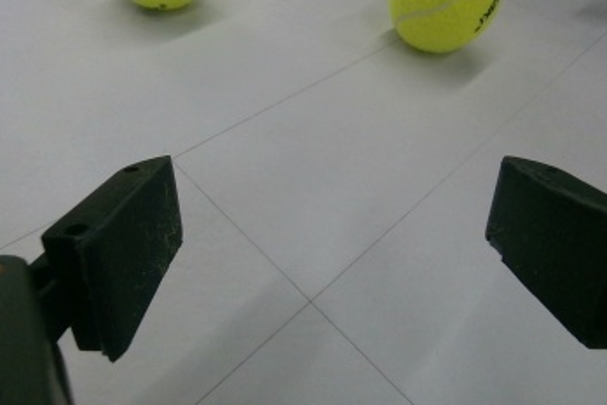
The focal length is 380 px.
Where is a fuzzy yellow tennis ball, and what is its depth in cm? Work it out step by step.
Position in the image: (436, 23)
Edge pixels: (395, 26), (487, 26)
Span in the image = 487 − 395 = 92 px
Actual span ≈ 5.3 cm
Distance = focal length × actual span / span in the image = 380 × 5.3 / 92 = 21.9 cm
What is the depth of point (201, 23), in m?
0.235
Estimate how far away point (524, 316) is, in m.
0.138
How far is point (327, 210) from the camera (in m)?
0.155
